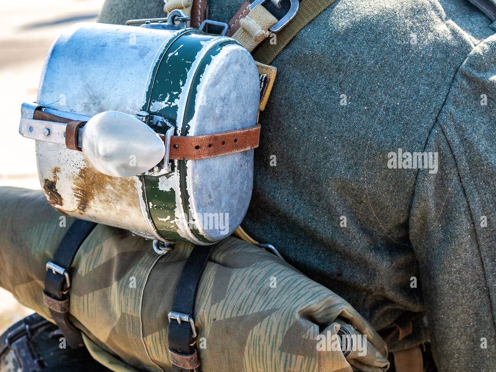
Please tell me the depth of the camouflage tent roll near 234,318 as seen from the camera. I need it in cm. 74.6 cm.
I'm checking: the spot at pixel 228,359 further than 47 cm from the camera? Yes.
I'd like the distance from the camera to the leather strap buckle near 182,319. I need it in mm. 762 mm.
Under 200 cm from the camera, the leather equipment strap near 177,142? Yes.
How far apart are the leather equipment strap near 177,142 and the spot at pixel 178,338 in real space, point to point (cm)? 15.3 cm.
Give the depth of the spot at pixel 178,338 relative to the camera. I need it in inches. 30.1 in.
